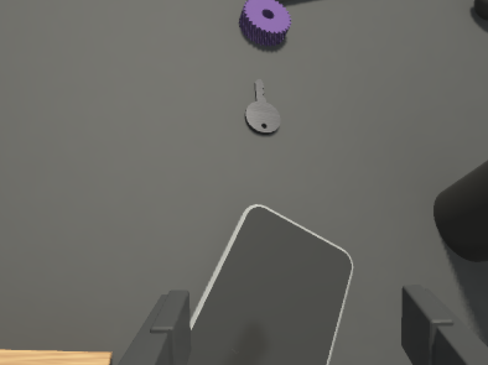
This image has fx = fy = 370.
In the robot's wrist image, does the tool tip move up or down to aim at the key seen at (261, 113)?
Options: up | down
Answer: up
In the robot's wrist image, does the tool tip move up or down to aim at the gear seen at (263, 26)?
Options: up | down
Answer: up
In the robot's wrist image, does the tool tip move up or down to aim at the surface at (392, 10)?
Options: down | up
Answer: up
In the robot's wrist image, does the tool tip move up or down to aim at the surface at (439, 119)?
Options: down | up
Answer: up
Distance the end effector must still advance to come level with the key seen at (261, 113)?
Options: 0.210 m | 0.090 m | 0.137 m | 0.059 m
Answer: 0.137 m
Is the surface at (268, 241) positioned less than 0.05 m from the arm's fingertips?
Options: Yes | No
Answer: No
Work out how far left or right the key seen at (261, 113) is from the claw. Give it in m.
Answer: Left: 0.011 m
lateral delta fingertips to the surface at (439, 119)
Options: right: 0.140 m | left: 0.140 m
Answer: right: 0.140 m
